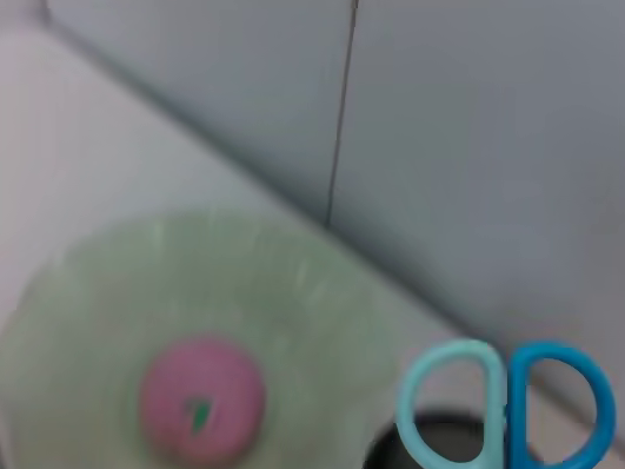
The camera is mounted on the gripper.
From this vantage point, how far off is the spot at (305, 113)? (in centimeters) 55.0
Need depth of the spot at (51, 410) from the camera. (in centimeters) 38.6
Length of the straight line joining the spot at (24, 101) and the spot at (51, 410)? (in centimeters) 36.5
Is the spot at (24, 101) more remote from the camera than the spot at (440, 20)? Yes
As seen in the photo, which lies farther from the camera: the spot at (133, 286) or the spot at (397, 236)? spot at (397, 236)
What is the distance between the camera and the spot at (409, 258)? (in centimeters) 53.1
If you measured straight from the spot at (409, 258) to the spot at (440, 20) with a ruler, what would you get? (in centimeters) 18.1
